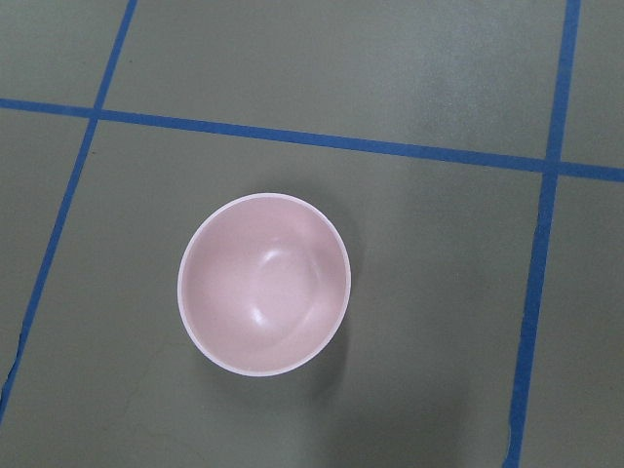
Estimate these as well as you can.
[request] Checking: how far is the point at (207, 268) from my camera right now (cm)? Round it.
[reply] 33cm.
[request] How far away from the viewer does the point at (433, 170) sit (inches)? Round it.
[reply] 14in.
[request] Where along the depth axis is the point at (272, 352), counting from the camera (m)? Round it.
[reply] 0.32m.
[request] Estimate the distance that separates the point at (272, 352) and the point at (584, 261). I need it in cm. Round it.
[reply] 23cm.
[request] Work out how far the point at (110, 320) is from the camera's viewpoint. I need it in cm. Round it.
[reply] 38cm.
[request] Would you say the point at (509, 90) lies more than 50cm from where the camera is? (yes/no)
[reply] No.
